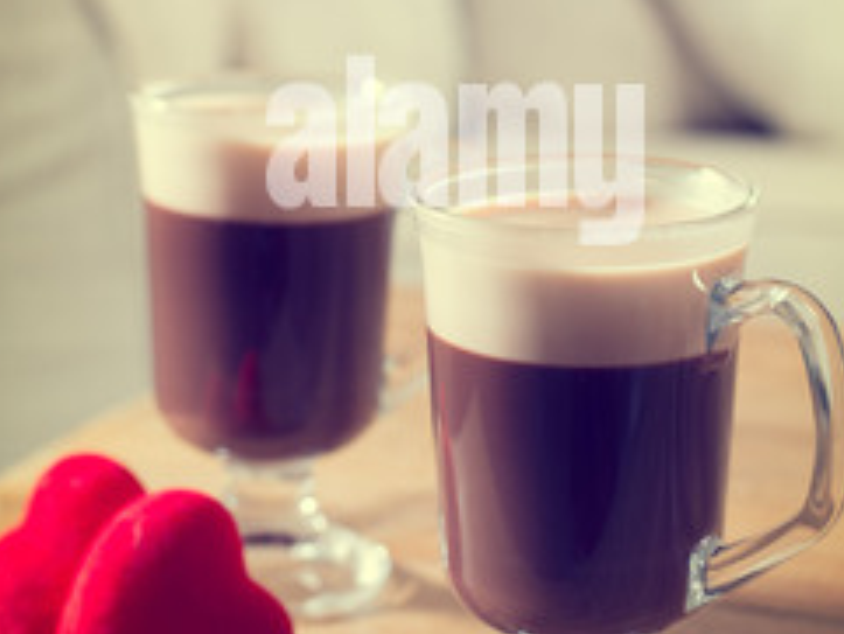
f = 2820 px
In camera coordinates, the glass mug handle at (824,422) has a depth of 60.6 centimeters.
From where the picture was taken, the red velvet heart at (173,614) is about 61.5 centimeters away.
The distance from the camera to the glass coffee mug at (600,478) is 60.2 centimeters.
